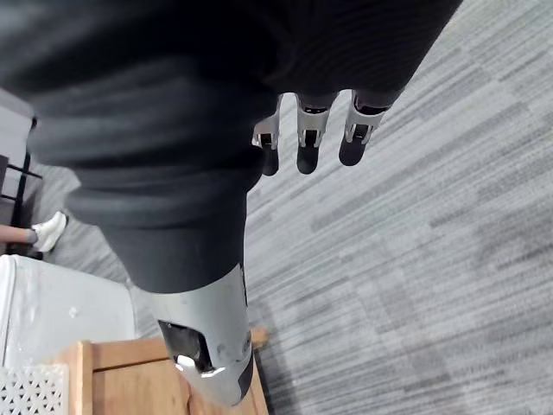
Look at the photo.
[request] Where along the depth axis is point (160, 136), counting from the camera (mm)? No need to be exact.
[reply] 45 millimeters
[request] I'd like the distance from the camera to point (314, 239). Give it in mm. No need to be exact.
[reply] 651 millimeters
[request] Is point (363, 181) farther from the camera than point (22, 301), or is it the other way around?
[reply] Point (22, 301)
[request] Camera distance of point (301, 345) (mm)? No need to be exact.
[reply] 601 millimeters
[request] dist point (160, 136) to point (301, 345) (mm)? No need to be exact.
[reply] 643 millimeters
[request] If you stretched a string from point (22, 301) straight to point (289, 320), how long would it be (mm)? No need to be exact.
[reply] 749 millimeters
[request] Determine the distance from point (363, 181) to point (314, 239). Give it in mm. No need to be exact.
[reply] 179 millimeters
[request] Point (371, 249) — depth (mm)? No need to be exact.
[reply] 565 millimeters
